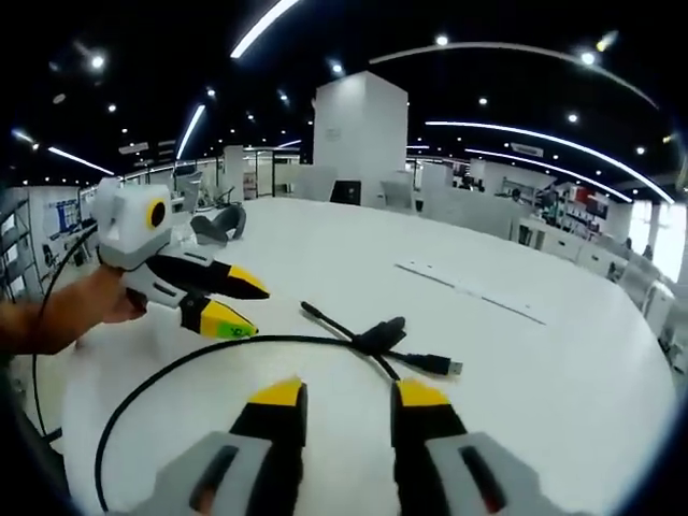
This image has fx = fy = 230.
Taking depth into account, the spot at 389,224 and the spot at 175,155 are 741.5 cm apart.
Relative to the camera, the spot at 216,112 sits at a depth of 320.0 cm.
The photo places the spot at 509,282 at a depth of 36.2 cm.
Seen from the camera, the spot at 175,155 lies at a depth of 469.7 cm.
